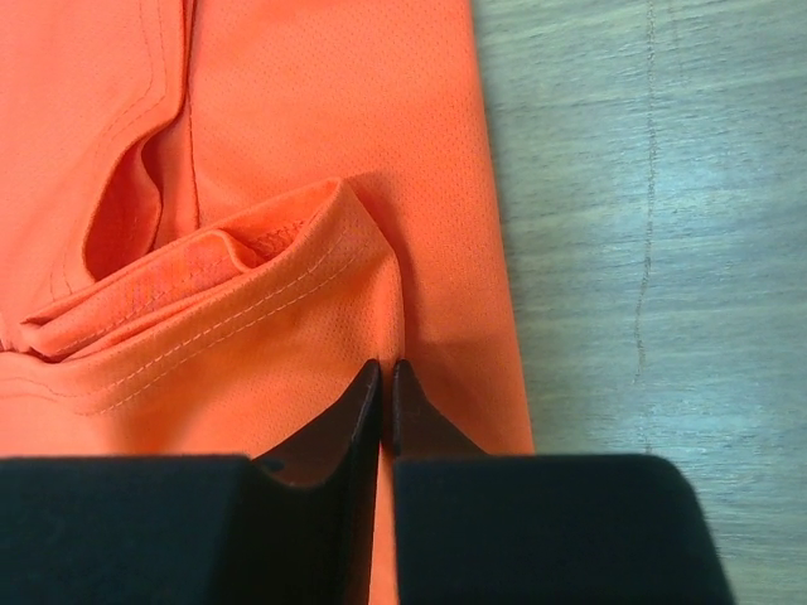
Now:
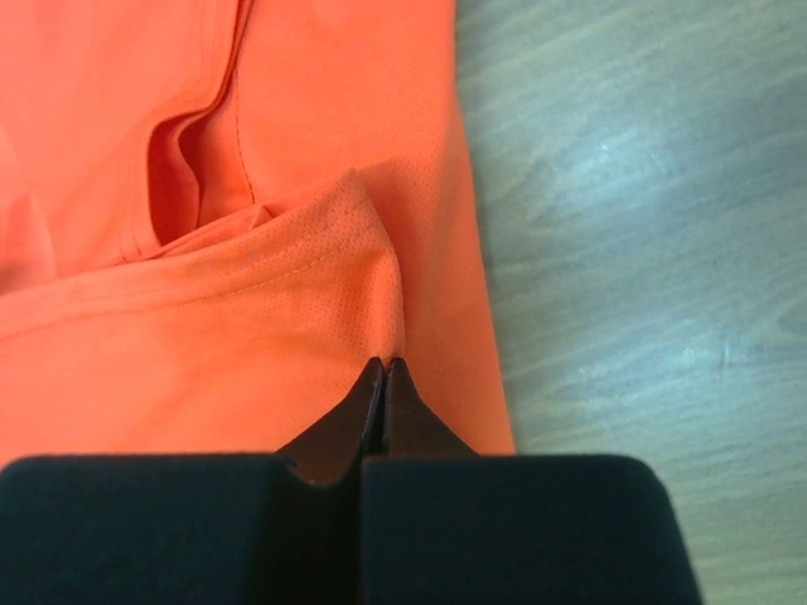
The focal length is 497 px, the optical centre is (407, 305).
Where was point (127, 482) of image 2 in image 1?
on the gripper
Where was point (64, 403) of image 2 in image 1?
hidden
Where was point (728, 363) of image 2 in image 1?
out of view
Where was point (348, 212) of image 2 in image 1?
moved
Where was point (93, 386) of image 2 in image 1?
hidden
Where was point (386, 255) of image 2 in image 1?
moved
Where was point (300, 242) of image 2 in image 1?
moved
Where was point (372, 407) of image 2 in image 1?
on the gripper
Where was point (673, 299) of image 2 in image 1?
out of view
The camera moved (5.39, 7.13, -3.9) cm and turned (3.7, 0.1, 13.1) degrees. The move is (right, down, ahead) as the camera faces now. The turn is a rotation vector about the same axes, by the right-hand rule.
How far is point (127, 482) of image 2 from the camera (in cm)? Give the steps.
In image 1: it moves with the camera, so can't triangulate
Estimated depth: about 3.3 cm
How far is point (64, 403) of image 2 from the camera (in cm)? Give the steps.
In image 1: hidden, so can't triangulate
Estimated depth: about 23.9 cm
